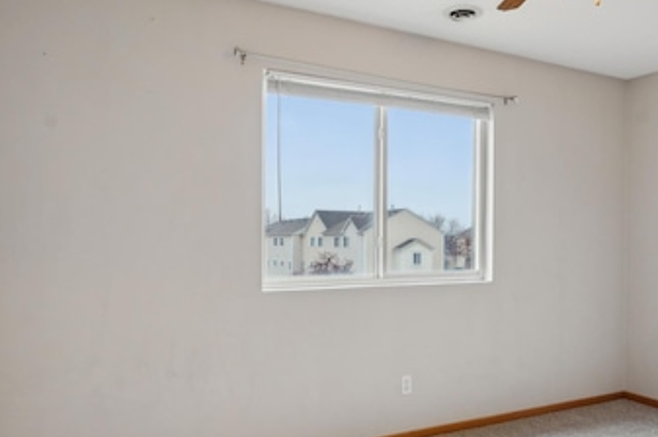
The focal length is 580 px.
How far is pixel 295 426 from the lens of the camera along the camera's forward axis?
3.20 meters

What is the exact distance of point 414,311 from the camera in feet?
11.7

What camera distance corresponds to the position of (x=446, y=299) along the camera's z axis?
3.65m

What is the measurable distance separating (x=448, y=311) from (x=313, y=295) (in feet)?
3.13

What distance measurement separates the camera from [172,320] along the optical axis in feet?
9.71

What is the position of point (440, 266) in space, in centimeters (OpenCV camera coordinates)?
(76, 32, 378)

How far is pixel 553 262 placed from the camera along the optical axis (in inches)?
159

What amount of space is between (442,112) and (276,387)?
1.98 m

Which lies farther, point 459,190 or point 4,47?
point 459,190

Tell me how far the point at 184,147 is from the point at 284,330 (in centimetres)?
109

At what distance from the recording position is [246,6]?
3189 millimetres

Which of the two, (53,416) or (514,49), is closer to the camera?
(53,416)

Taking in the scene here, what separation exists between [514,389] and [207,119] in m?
2.66

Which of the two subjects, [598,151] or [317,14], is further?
[598,151]

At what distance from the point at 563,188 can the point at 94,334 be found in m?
3.18

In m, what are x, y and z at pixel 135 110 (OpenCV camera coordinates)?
(-0.90, -0.51, 2.94)

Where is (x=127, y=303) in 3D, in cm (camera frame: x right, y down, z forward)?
(-94, 41, 288)

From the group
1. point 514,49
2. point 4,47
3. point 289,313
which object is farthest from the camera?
point 514,49

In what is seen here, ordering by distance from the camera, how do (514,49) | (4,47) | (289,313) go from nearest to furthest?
(4,47) < (289,313) < (514,49)

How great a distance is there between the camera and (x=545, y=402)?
397 centimetres

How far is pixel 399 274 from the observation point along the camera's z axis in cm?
362

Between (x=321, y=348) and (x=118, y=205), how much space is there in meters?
1.30

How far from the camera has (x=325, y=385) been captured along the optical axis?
10.8ft
